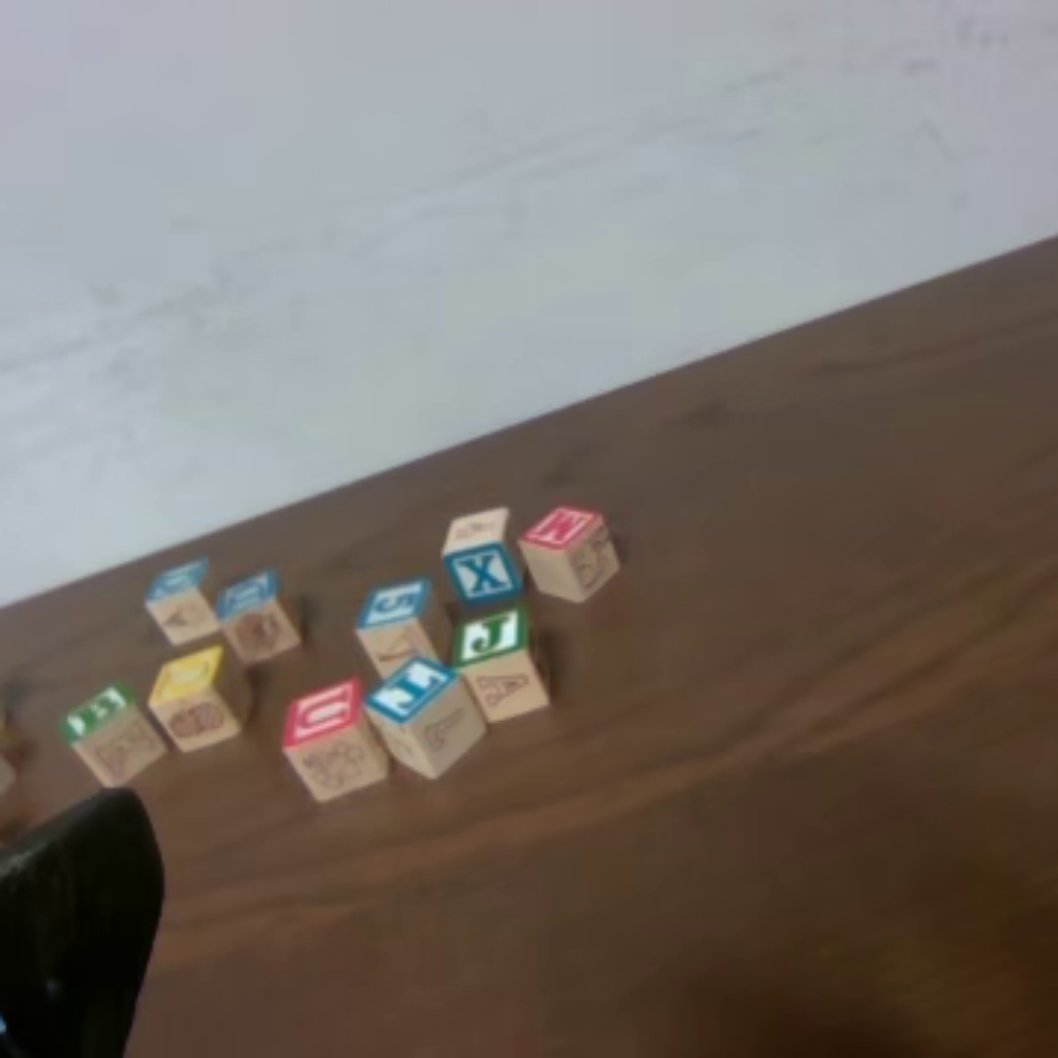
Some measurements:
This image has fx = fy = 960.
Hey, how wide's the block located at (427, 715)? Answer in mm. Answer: 41 mm, roughly.
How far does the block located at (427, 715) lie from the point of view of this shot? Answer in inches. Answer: That's 13.9 in.
